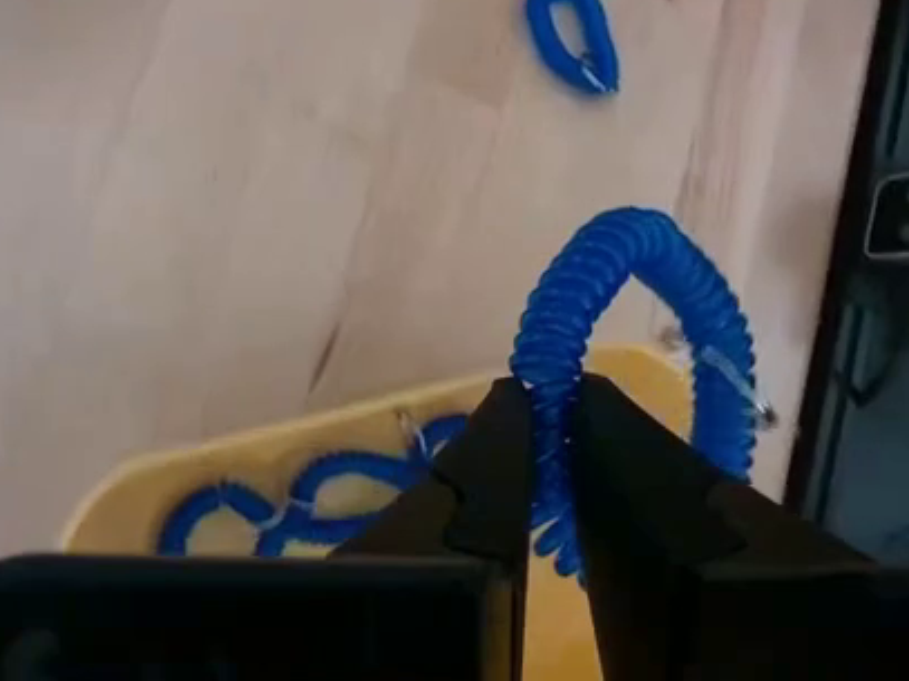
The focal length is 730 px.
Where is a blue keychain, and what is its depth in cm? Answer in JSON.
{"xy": [588, 70], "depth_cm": 32.3}
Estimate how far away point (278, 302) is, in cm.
28.6
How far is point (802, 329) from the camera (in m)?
0.361
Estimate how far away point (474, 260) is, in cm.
31.1
